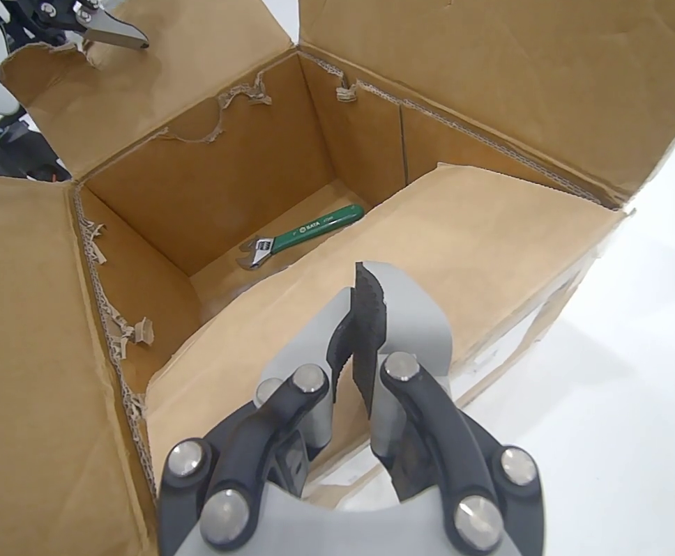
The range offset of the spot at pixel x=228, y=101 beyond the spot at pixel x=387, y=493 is 3 inches.
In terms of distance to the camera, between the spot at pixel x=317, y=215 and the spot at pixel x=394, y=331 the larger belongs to the spot at pixel x=317, y=215.
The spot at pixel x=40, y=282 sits 8 inches from the camera.
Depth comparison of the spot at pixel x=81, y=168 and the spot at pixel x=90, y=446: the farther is the spot at pixel x=81, y=168.
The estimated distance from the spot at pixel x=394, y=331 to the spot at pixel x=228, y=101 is 12 inches.
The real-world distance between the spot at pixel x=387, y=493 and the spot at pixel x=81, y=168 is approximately 14 inches.
